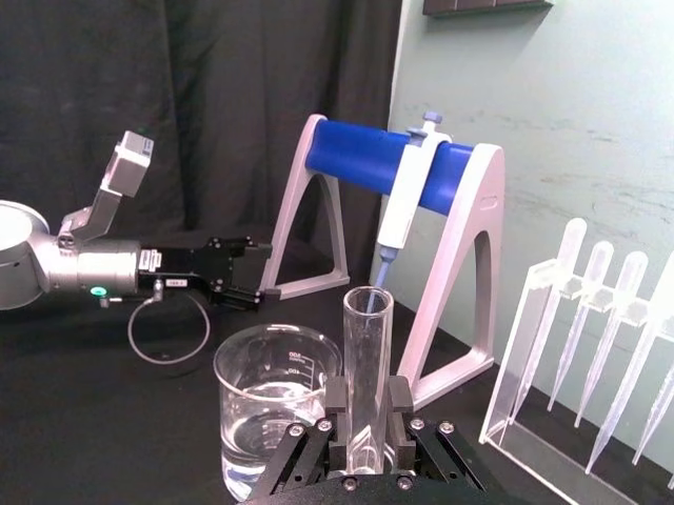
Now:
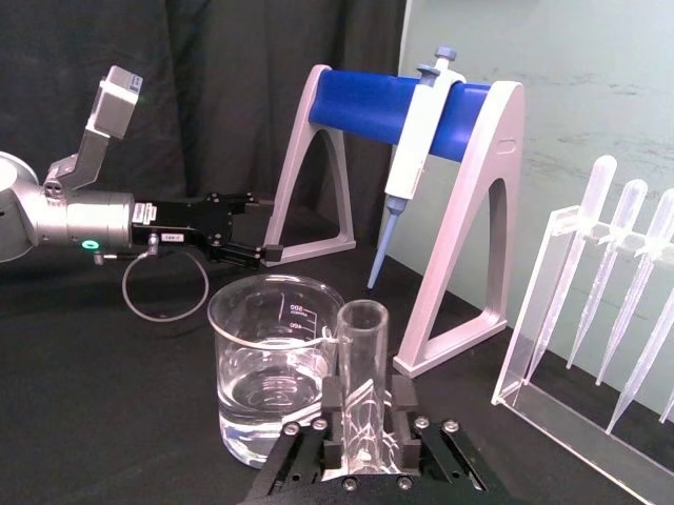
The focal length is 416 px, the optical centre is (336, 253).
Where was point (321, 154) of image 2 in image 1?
[316, 190]
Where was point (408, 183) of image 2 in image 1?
[399, 233]
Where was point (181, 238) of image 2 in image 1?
[185, 283]
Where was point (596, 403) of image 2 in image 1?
[577, 442]
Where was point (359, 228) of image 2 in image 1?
[352, 262]
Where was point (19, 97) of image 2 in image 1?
[27, 139]
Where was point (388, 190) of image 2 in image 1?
[380, 240]
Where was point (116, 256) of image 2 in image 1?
[121, 299]
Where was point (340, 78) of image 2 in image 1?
[335, 129]
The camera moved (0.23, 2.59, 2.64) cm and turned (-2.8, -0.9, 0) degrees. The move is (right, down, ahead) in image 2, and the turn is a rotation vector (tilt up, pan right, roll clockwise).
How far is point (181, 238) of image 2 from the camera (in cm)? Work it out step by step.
Match in image 1: (185, 283)
Lens distortion: small
With the camera's turn undone = (185, 283) rotated by (2.8, 0.9, 0) degrees = (193, 263)
Shift in y = 263 − 238 = 25 px
Pixels from centre = 263 − 253 = 10 px
Depth = (focal length × move down − pixels from centre × move ahead) / shift = (416 × 2.59 − 10 × 2.64) / 25 = (1077.44 − 26.4) / 25 = 1051.04 / 25 = 42.0 cm
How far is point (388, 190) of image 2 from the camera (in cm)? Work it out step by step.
Match in image 1: (380, 240)
Lens distortion: small
With the camera's turn undone = (380, 240) rotated by (2.8, 0.9, 0) degrees = (387, 220)
Shift in y = 220 − 190 = 30 px
Pixels from centre = 220 − 253 = -33 px
Depth = (focal length × move down − pixels from centre × move ahead) / shift = (416 × 2.59 − (-33) × 2.64) / 30 = (1077.44 − (-87.12)) / 30 = 1164.56 / 30 = 38.8 cm
